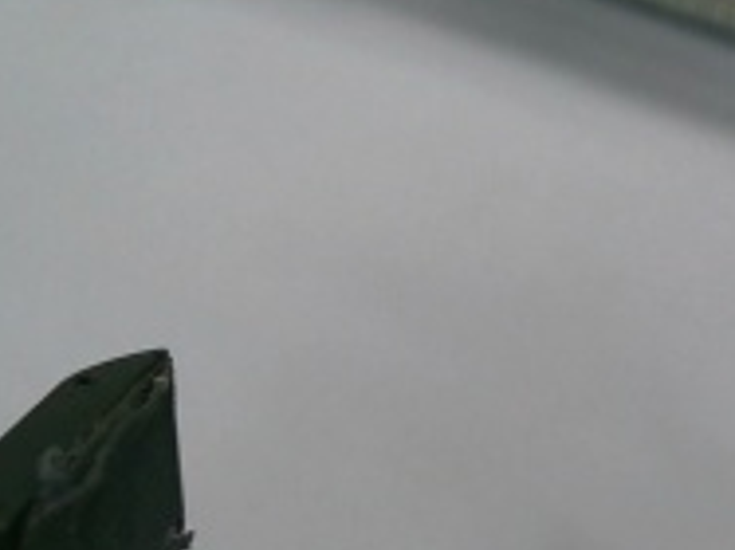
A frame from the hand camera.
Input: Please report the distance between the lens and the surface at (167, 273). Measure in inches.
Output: The surface at (167, 273) has a depth from the camera of 8.4 inches.
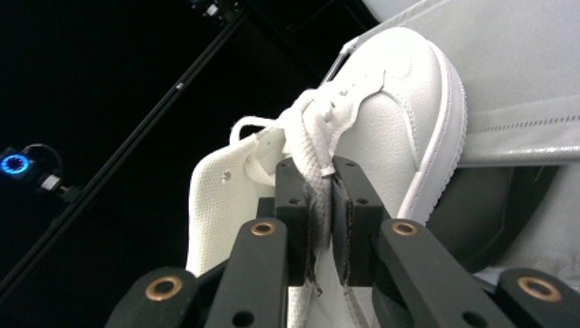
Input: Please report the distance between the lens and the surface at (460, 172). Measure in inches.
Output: The surface at (460, 172) has a depth from the camera of 14.5 inches.
